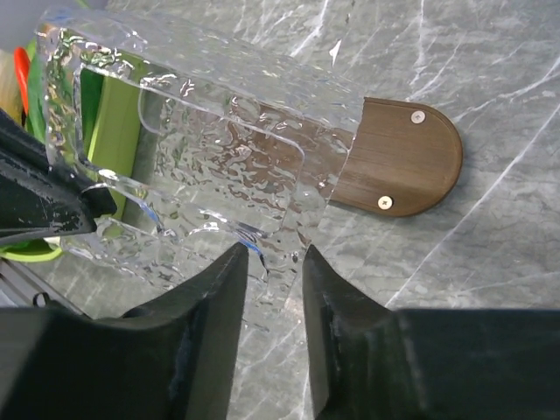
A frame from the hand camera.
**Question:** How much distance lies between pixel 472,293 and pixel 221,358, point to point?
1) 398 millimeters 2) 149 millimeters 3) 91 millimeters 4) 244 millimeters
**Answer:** 4) 244 millimeters

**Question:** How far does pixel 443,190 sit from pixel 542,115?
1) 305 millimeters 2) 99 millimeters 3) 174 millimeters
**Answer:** 2) 99 millimeters

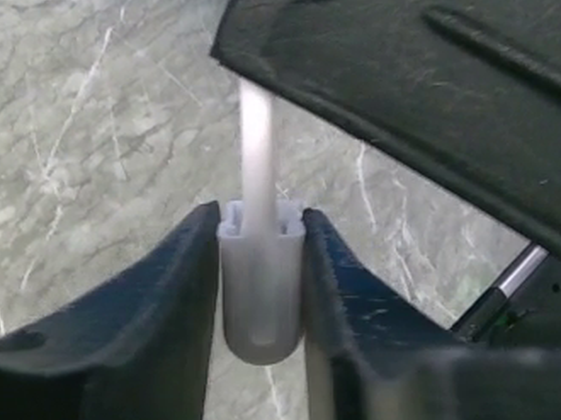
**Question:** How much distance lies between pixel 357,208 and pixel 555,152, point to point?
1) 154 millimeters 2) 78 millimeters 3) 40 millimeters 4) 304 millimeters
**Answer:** 4) 304 millimeters

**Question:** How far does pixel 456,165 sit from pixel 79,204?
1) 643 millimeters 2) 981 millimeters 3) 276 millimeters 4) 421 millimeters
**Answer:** 3) 276 millimeters

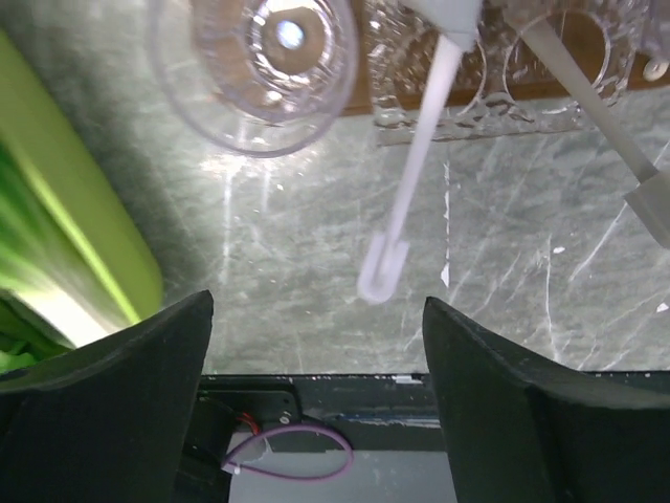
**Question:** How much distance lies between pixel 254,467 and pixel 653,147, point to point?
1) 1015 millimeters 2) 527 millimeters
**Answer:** 2) 527 millimeters

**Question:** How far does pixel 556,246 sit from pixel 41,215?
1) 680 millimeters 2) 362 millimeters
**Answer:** 2) 362 millimeters

